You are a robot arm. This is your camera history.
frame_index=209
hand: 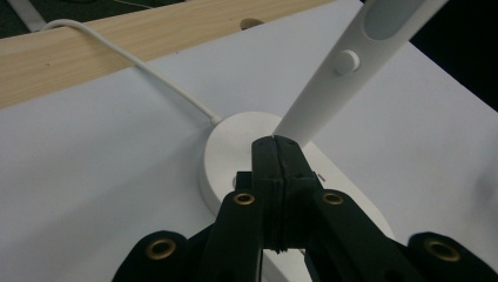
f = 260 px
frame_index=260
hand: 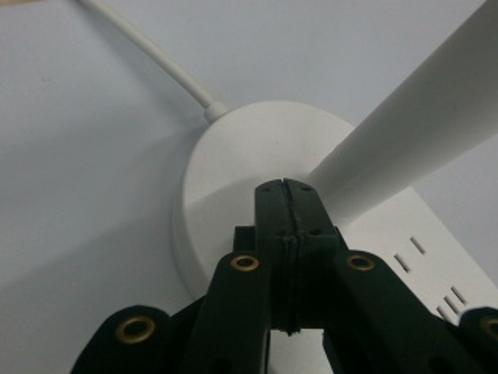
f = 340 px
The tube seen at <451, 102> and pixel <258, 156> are 7cm apart.
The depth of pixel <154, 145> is 15cm.
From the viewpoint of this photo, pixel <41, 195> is 12cm away.
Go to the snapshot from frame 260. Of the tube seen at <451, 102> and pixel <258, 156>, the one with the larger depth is pixel <258, 156>.
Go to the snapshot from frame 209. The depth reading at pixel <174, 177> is 20cm.
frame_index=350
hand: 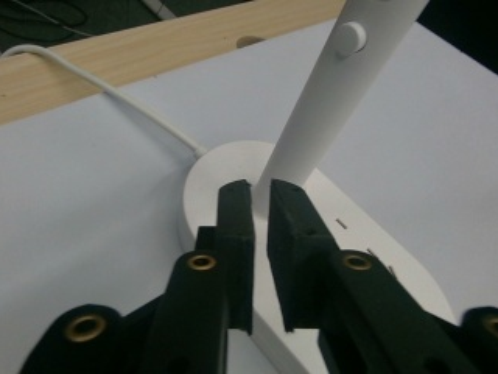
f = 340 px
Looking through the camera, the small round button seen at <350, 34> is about 11cm away.
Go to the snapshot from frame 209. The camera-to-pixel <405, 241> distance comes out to 24cm.
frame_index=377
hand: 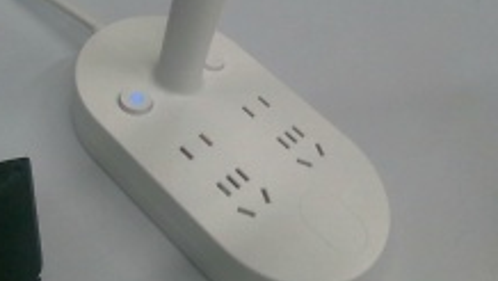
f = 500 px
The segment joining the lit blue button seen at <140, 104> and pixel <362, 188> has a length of 11cm.
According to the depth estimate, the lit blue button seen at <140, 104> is 23cm from the camera.
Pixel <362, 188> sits 24cm from the camera.
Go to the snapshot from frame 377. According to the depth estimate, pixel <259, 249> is 21cm from the camera.
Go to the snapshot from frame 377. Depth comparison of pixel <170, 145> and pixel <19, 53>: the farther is pixel <19, 53>.
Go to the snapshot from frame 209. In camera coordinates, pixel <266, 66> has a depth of 30cm.
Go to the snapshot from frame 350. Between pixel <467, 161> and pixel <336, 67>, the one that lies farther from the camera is pixel <467, 161>.
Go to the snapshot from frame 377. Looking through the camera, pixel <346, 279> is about 21cm away.
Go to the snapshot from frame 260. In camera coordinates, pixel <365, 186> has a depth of 8cm.
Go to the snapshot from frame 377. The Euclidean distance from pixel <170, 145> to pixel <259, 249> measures 6cm.
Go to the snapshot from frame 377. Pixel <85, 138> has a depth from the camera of 24cm.
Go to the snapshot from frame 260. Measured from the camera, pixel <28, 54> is 15cm away.
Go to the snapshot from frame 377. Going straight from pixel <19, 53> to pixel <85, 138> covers 8cm.
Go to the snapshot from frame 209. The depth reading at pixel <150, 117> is 22cm.
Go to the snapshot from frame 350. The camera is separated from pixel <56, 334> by 5cm.
